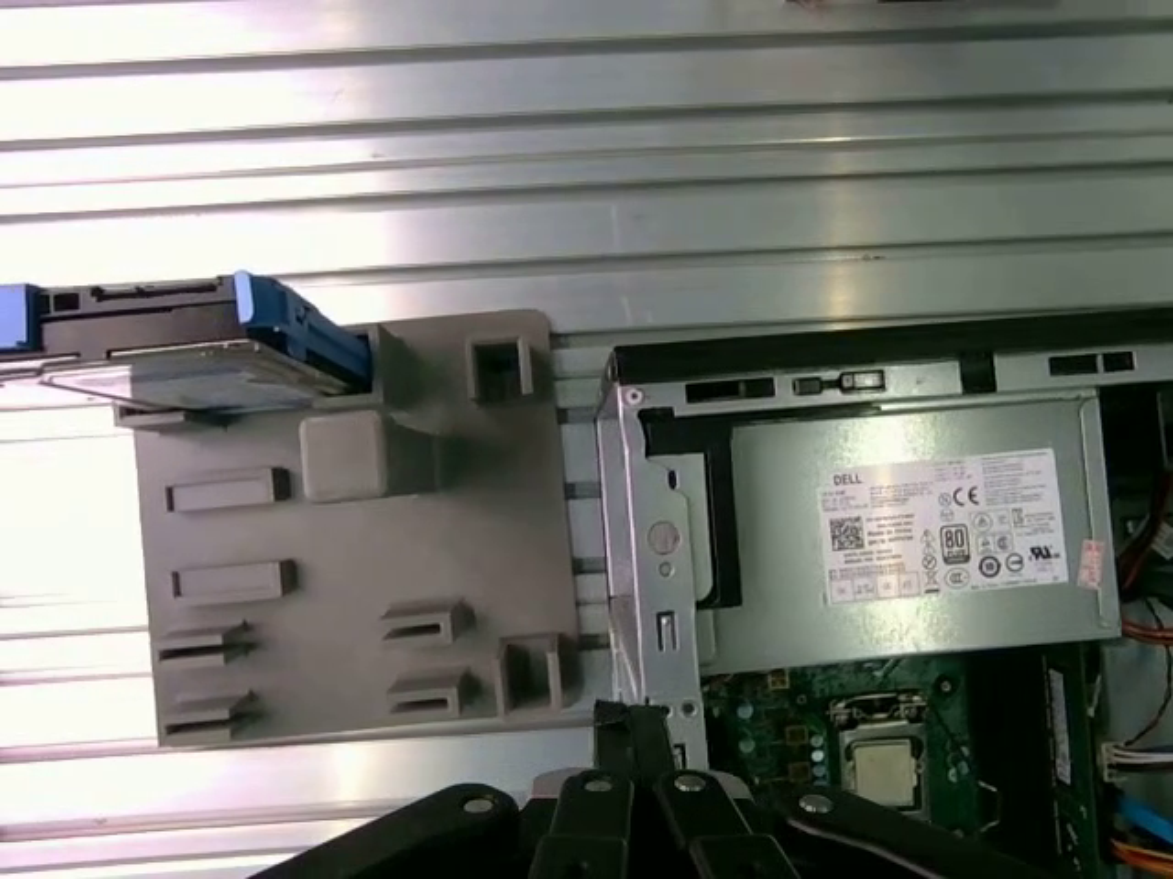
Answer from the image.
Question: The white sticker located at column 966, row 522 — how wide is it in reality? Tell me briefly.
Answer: Just about 1.6 inches.

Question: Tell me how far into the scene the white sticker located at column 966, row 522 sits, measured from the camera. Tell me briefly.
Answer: Approximately 8.9 inches.

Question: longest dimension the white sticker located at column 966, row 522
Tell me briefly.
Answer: 3.0 inches, roughly.

